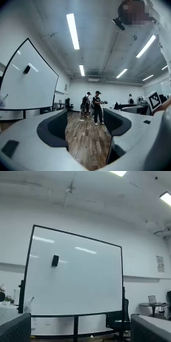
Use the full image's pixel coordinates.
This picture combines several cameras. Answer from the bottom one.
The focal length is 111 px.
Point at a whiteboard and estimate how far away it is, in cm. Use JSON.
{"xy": [75, 272], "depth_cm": 124.8}
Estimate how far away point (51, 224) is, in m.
2.652
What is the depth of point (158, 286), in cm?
337.5
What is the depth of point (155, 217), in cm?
316.5
